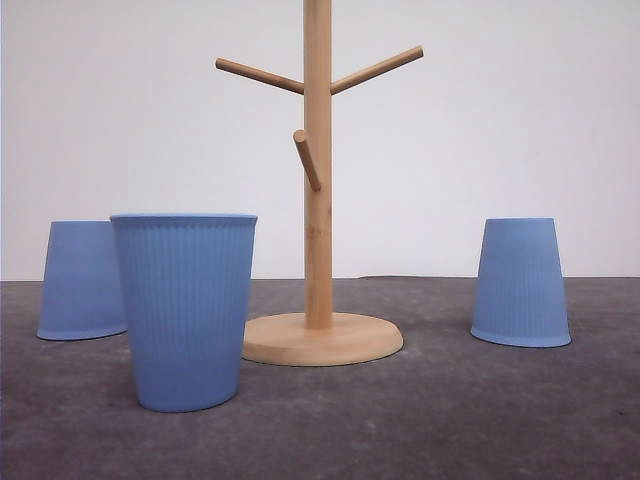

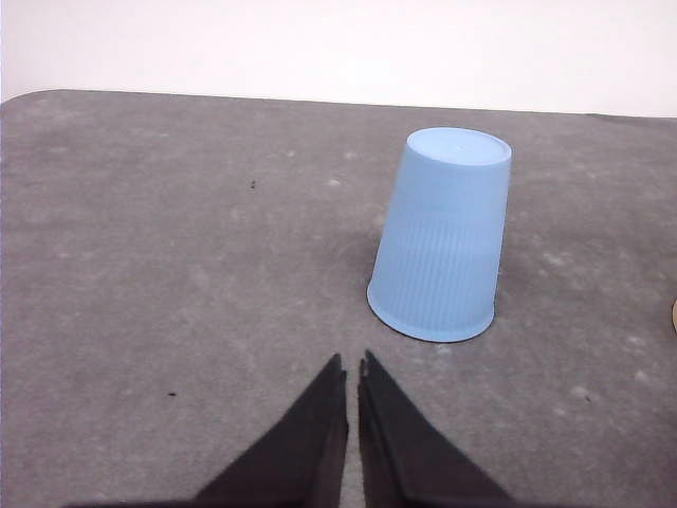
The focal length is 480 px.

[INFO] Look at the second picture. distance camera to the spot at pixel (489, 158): 0.25 m
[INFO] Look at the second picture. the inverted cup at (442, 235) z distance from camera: 0.26 m
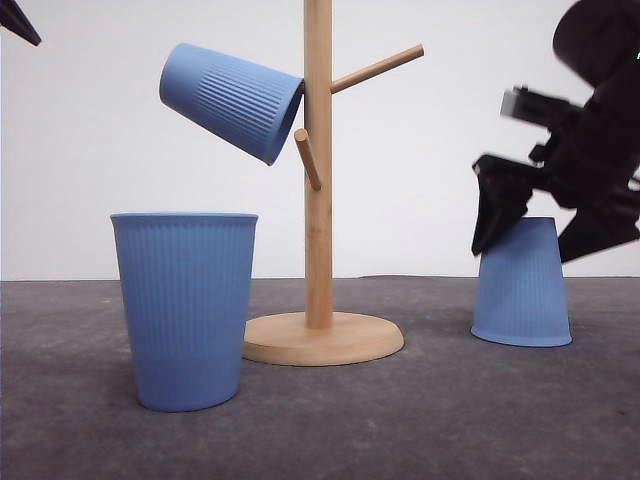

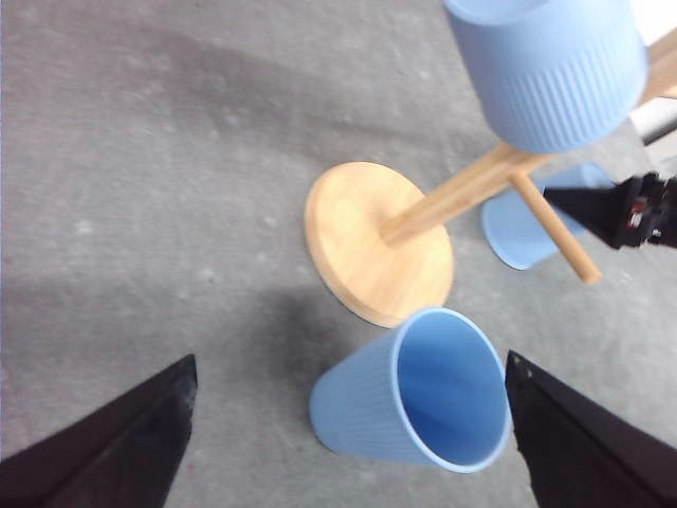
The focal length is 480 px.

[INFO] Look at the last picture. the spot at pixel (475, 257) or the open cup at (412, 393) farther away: the spot at pixel (475, 257)
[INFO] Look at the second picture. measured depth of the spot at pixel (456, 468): 0.08 m
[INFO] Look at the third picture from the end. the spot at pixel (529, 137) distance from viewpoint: 0.62 m
